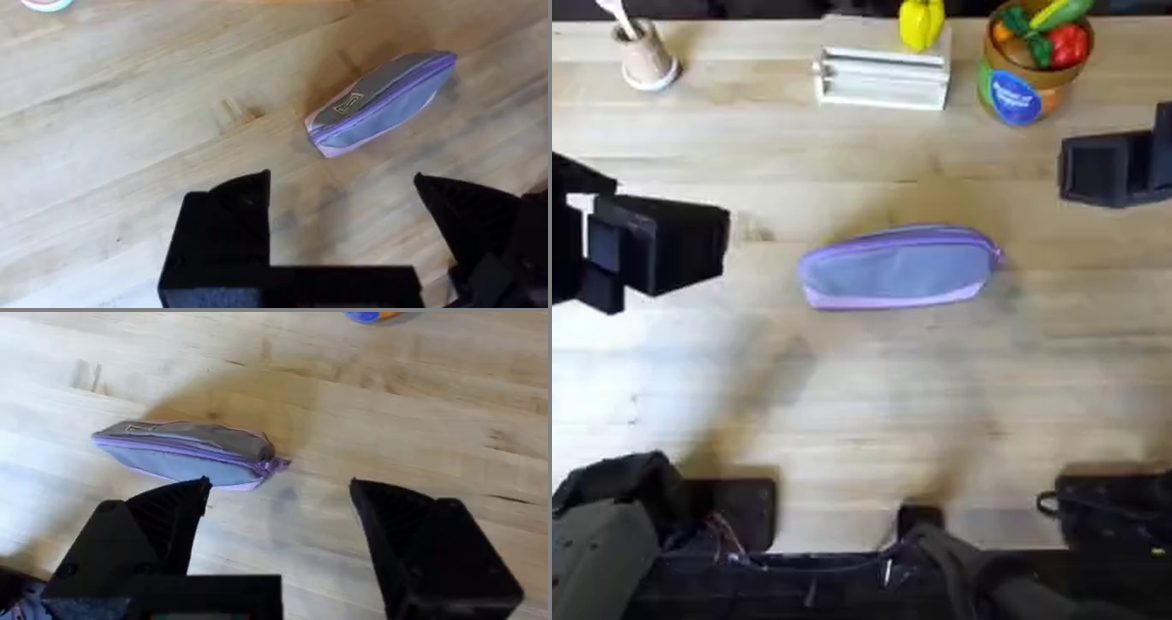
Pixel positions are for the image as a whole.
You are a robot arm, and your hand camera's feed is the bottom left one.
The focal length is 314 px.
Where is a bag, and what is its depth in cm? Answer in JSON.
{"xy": [185, 455], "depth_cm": 36.8}
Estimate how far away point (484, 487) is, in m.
0.397
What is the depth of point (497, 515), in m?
0.391
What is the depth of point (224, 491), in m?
0.444
